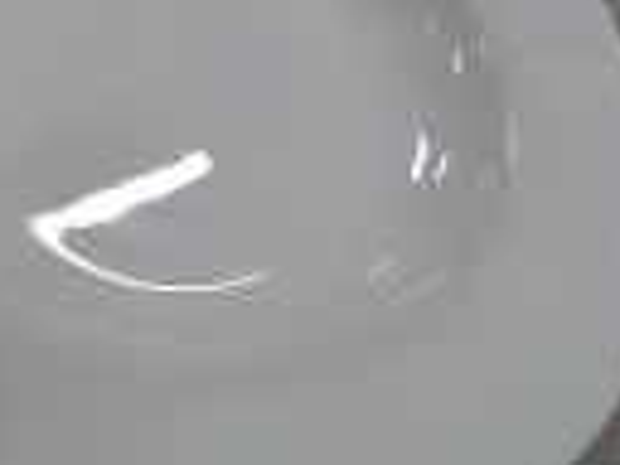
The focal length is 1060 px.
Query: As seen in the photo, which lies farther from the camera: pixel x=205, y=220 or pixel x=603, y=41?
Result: Pixel x=603, y=41.
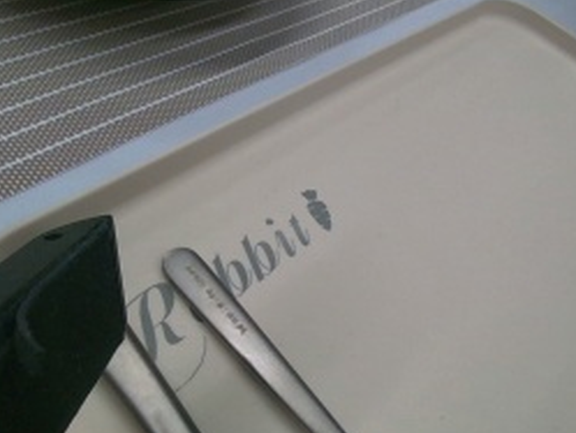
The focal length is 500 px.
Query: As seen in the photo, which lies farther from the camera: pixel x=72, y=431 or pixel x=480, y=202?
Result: Pixel x=480, y=202.
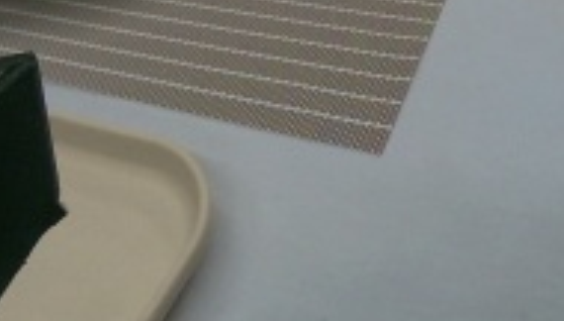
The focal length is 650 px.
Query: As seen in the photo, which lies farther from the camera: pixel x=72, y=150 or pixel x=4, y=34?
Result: Pixel x=4, y=34.
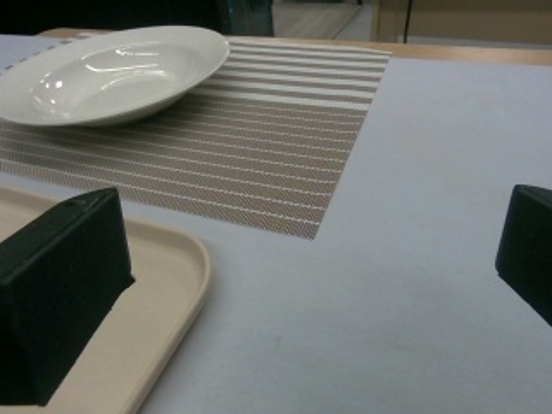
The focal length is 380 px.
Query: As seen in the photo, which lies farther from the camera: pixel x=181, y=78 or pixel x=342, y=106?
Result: Pixel x=181, y=78.
